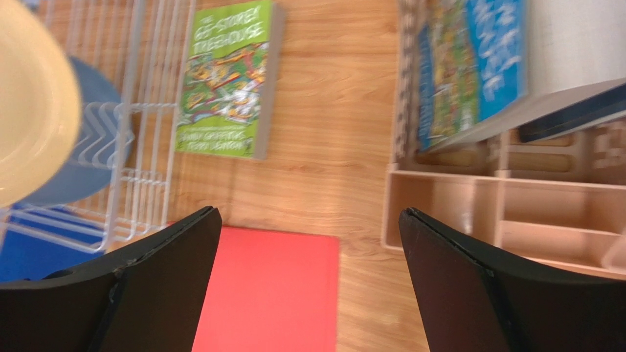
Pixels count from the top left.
Input: If you stood behind the camera looking the way it points, which hand would be on the side of the held yellow plate @ x=29, y=109: right or left?
1: left
2: right
Output: 1
Input: If air were blown at the rack @ x=147, y=146 from the outside inward toward the photo's middle, which way would the rack @ x=147, y=146 be pushed, right or left?
1: right
2: left
Output: 1
